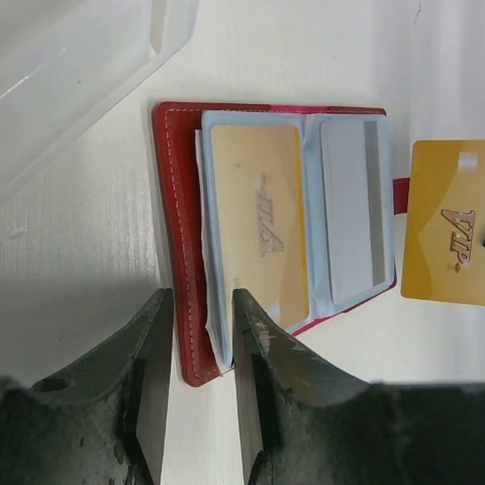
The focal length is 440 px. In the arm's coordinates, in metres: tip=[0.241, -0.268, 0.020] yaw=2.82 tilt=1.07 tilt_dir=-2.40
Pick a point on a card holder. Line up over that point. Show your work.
Card holder: at (177, 203)
Where the gripper would land: (189, 296)
Offset right in the image: about -0.005 m
Offset up in the image: about 0.032 m
Image right, in the arm's axes = (cos(yaw), sin(yaw)) = (cos(2.82), sin(2.82)) = (-0.949, 0.316)
Image up, in the arm's axes = (-sin(yaw), cos(yaw)) = (-0.316, -0.949)
Move = offset right * image right + offset up * image up = -0.005 * (-0.949, 0.316) + 0.032 * (-0.316, -0.949) = (-0.005, -0.032) m
Target = tip + move = (0.241, -0.268) + (-0.005, -0.032) = (0.236, -0.300) m
Length of the move = sqrt((-0.005)^2 + (-0.032)^2) = 0.032 m
Lined up before moving (within 0.02 m)? 0.032 >= 0.02, so no
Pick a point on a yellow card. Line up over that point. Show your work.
Yellow card: at (464, 222)
Where the gripper would land: (189, 296)
Offset right in the image: about 0.150 m
Offset up in the image: about 0.027 m
Image right, in the arm's axes = (cos(yaw), sin(yaw)) = (cos(2.82), sin(2.82)) = (-0.949, 0.316)
Image up, in the arm's axes = (-sin(yaw), cos(yaw)) = (-0.316, -0.949)
Move = offset right * image right + offset up * image up = 0.150 * (-0.949, 0.316) + 0.027 * (-0.316, -0.949) = (-0.151, 0.022) m
Target = tip + move = (0.241, -0.268) + (-0.151, 0.022) = (0.090, -0.246) m
Length of the move = sqrt((-0.151)^2 + 0.022^2) = 0.153 m
Lined up before moving (within 0.02 m)? 0.153 >= 0.02, so no
